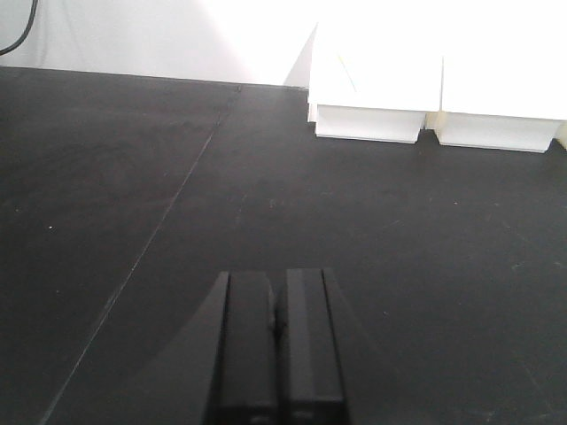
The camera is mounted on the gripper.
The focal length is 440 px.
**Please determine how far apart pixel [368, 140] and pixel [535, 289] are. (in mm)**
278 millimeters

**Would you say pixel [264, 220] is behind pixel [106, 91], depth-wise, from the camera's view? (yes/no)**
No

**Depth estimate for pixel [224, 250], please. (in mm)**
369 millimeters

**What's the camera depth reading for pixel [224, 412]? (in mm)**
73 millimeters

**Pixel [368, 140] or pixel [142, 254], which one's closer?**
Pixel [142, 254]

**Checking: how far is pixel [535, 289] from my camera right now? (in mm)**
341 millimeters

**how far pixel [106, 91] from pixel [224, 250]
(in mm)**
447 millimeters

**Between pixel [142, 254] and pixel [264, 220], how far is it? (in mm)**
113 millimeters

